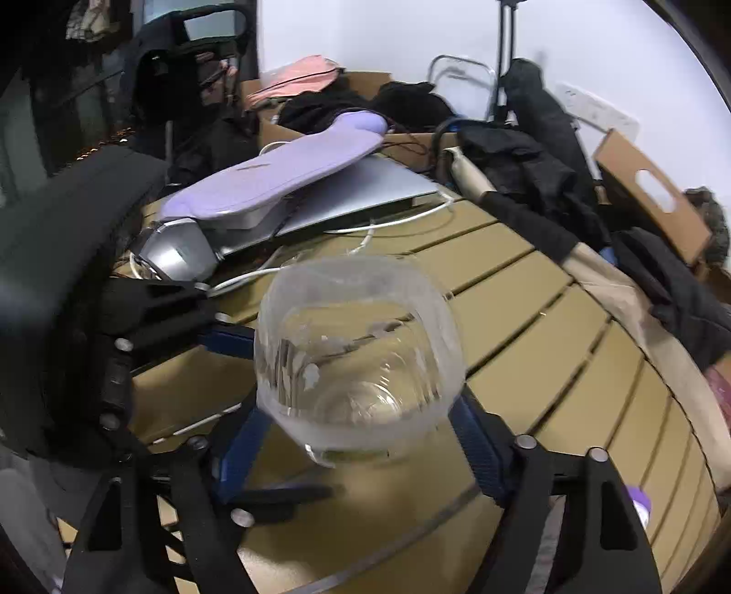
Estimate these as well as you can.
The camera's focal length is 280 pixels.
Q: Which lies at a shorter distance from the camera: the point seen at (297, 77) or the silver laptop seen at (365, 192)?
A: the silver laptop
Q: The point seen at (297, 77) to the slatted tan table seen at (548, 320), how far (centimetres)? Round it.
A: approximately 136 centimetres
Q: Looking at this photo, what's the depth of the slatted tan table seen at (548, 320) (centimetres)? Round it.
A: approximately 20 centimetres
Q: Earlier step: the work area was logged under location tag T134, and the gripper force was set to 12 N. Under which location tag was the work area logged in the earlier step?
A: The work area was logged under location tag T134.
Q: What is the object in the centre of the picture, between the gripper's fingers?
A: It is a clear, translucent cup.
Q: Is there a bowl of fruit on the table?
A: No, there is no bowl of fruit on the table.
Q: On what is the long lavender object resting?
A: The long lavender object is resting on a flat silver object.
